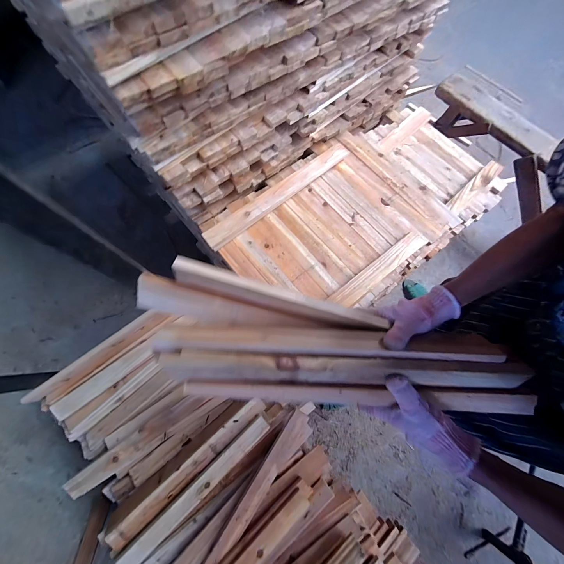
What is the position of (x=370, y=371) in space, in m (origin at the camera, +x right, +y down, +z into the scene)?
(0.122, 0.123, 0.334)

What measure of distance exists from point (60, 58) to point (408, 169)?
51.71 inches

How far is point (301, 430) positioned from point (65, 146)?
1.87 m

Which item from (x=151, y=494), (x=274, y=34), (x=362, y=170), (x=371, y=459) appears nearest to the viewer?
(x=274, y=34)

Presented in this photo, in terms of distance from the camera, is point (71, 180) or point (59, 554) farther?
point (71, 180)

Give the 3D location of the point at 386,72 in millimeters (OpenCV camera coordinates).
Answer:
(344, -690, 798)

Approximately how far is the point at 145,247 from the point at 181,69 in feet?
3.21

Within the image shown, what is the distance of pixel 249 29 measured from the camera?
47.0 cm

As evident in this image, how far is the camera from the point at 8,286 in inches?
42.30

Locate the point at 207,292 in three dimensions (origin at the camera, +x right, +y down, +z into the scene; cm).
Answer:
(-11.8, 1.6, 38.5)

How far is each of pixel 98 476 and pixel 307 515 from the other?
0.58 m

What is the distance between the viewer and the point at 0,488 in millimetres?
859

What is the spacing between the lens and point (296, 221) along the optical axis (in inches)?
29.20

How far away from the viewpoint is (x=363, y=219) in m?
0.75

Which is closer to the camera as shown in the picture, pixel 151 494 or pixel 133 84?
pixel 133 84

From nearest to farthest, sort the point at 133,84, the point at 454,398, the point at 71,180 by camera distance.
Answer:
1. the point at 454,398
2. the point at 133,84
3. the point at 71,180

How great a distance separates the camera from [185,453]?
0.71 metres

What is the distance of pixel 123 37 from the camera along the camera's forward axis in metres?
0.37

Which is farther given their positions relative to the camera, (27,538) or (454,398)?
(27,538)

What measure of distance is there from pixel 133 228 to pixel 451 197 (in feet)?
4.64

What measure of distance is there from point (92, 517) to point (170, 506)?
523 millimetres

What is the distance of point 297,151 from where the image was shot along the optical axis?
77.6cm

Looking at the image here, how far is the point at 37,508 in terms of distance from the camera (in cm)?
86.4
